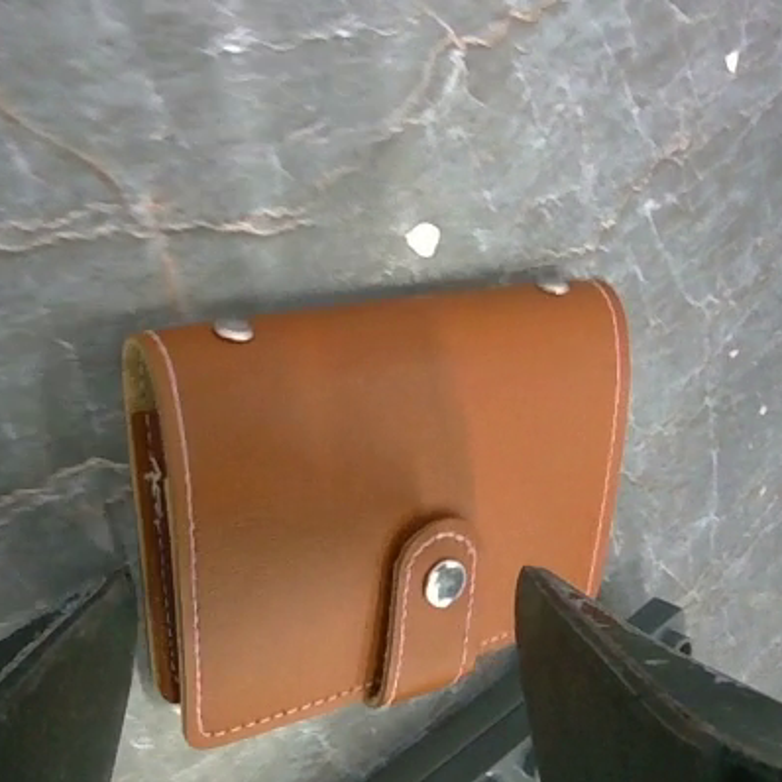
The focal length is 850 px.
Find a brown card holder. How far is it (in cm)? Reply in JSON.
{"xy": [372, 452], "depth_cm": 15.1}
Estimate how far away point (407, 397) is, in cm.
15.2
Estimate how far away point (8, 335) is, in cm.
13.1
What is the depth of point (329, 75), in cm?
14.7
